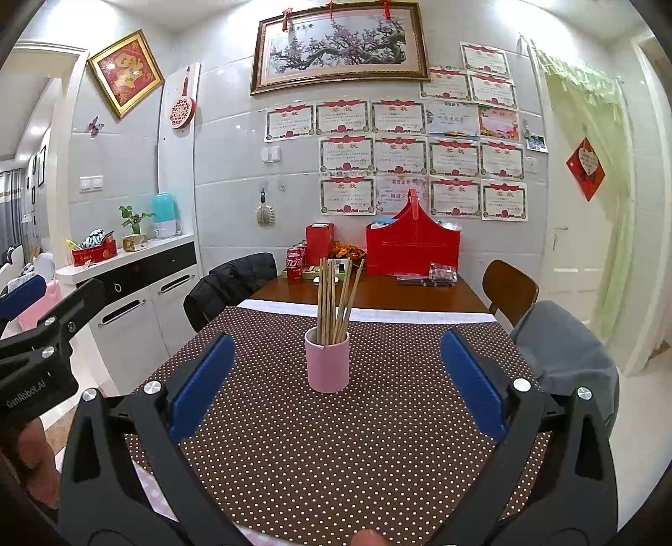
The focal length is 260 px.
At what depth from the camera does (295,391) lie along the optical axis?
1.448ft

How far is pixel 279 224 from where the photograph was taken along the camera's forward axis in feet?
4.430

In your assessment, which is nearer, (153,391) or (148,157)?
(153,391)

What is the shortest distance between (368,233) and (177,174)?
1.263 metres

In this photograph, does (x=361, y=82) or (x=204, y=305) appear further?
(x=361, y=82)

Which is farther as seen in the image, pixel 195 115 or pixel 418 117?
pixel 195 115

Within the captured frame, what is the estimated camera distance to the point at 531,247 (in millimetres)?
1115

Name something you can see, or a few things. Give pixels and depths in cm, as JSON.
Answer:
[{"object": "pink cup", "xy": [326, 364], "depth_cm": 42.1}, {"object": "white sideboard", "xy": [135, 285], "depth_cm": 98.9}, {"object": "red basket", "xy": [414, 248], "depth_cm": 104.5}, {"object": "brown dotted tablecloth", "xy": [357, 441], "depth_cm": 32.4}, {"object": "wooden table", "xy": [378, 294], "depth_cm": 90.5}, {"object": "red box", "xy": [319, 241], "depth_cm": 118.7}]

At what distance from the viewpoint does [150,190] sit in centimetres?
135.4

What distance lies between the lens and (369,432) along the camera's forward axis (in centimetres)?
34.1

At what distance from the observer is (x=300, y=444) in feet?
1.042

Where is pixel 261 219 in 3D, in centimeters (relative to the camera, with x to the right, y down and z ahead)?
(-41.6, -21.4, 136.1)

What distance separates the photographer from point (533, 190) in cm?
104.2

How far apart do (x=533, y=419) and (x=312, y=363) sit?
0.418 m

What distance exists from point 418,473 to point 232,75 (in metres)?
1.833

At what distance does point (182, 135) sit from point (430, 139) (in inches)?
57.67

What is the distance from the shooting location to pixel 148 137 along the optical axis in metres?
1.242

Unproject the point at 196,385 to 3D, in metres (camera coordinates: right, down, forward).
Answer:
(-0.054, 0.049, 0.081)
